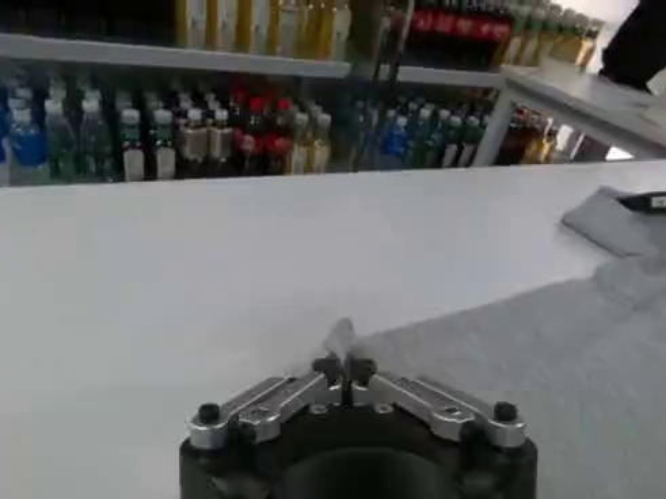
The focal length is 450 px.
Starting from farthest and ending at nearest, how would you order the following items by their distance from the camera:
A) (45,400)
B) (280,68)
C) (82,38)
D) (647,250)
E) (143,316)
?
(280,68)
(82,38)
(647,250)
(143,316)
(45,400)

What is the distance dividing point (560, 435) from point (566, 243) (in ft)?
0.722

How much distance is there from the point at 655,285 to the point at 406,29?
0.894 m

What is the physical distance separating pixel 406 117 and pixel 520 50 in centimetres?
43.2

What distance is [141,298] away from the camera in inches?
9.48

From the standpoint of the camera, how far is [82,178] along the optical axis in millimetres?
1014

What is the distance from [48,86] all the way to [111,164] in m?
0.232

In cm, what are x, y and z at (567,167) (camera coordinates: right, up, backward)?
(29.5, 10.3, -57.5)

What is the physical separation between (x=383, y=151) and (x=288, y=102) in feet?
1.100

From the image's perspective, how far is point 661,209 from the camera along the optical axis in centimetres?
46.1

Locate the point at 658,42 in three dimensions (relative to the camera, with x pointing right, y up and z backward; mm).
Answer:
(908, 578, -1286)

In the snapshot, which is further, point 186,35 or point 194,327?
point 186,35

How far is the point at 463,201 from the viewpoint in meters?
0.427

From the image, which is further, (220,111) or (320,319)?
(220,111)

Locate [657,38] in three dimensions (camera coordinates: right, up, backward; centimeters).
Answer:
(90.4, 58.9, -128.6)

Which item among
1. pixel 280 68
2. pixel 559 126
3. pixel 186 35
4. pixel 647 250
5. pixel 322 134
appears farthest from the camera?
pixel 559 126

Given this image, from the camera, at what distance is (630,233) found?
42.7cm

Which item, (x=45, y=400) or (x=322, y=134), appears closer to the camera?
(x=45, y=400)

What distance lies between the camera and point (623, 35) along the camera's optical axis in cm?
134.9

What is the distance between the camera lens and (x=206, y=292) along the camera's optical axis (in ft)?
0.842

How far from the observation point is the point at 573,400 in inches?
9.58

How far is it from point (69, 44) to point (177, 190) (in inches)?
28.88

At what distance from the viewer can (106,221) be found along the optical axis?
0.292 metres
